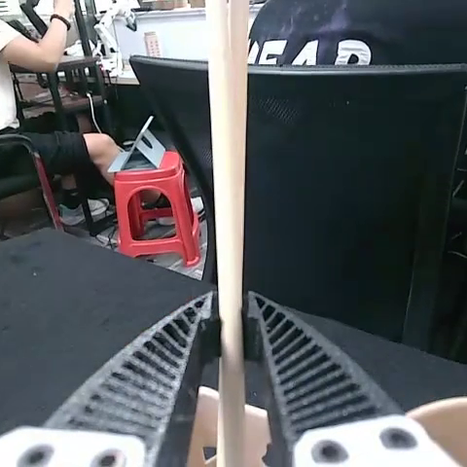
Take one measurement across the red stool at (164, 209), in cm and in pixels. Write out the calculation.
Physical span ≈ 27.0 cm
Edges: (117, 213), (191, 207)
Apparent span = √((191 - 117)² + (213 - 207)²) = 74 px
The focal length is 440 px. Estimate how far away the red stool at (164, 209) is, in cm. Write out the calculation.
Depth = focal length × physical span / apparent span = 440 × 27.0 / 74 = 160.5 cm
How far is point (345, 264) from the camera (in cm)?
55.7
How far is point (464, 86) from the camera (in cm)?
39.2
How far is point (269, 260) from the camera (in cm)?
60.7
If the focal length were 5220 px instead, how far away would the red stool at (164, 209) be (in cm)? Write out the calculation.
Depth = focal length × physical span / apparent span = 5220 × 27.0 / 74 = 1904.6 cm
